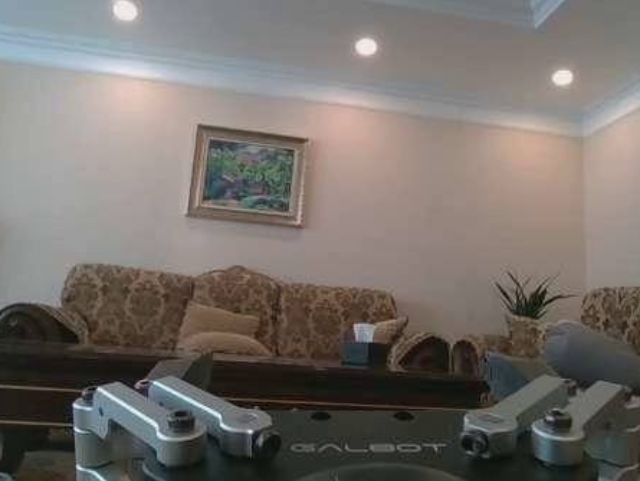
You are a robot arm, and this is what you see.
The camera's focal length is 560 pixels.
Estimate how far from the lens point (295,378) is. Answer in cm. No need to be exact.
165 centimeters
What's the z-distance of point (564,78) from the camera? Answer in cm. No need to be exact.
399 centimeters
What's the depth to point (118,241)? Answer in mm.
3744 millimeters
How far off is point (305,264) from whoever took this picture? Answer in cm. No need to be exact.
394 centimeters
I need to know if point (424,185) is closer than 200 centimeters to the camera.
no
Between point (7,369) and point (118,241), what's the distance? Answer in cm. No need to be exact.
230 centimeters
